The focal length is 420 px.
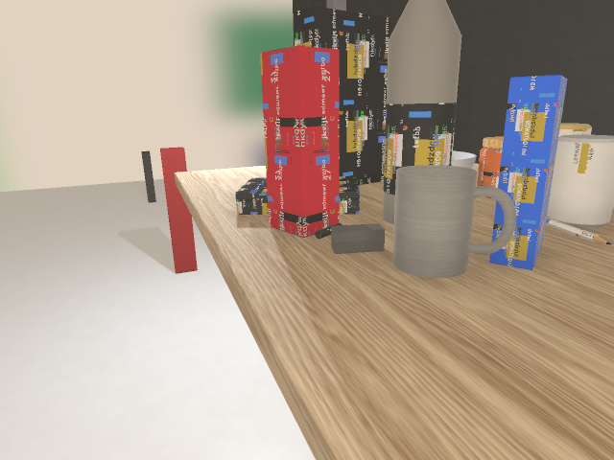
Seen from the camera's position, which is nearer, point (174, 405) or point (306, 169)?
point (306, 169)

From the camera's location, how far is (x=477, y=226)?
0.541 metres

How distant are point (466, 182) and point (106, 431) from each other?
111.4 centimetres

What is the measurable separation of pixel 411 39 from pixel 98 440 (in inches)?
44.64

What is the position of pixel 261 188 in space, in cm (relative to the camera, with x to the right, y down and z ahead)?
(-7.0, -6.5, 64.4)

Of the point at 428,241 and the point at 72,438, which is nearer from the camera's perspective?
the point at 428,241

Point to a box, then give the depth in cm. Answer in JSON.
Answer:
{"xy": [529, 164], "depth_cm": 37.8}

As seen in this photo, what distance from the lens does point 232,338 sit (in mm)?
1481

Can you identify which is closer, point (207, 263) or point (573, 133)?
point (573, 133)

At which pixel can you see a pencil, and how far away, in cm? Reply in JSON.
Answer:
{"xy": [576, 231], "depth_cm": 49.2}

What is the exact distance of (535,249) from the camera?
1.291 ft

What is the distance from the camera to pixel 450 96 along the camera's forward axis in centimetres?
50.5

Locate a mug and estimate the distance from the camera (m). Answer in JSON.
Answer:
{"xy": [441, 219], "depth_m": 0.371}

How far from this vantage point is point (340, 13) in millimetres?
705

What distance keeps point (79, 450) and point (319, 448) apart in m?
1.059

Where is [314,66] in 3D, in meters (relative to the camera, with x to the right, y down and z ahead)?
(0.008, -0.184, 0.467)

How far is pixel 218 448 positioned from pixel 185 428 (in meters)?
0.117

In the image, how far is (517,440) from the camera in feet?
0.662

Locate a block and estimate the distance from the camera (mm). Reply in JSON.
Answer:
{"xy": [357, 239], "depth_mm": 452}

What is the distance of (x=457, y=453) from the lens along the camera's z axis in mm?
195

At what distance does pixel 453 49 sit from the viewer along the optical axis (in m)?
0.489
